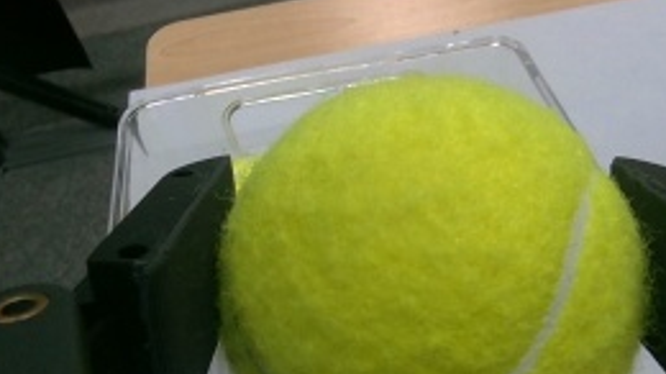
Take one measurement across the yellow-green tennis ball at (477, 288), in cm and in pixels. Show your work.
True span ≈ 6.6 cm
Opposite edges: (224, 288), (644, 288)
Apparent span = 644 − 224 = 420 px
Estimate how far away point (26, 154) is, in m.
1.264
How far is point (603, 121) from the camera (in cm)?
29.5
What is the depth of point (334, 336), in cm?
7.8
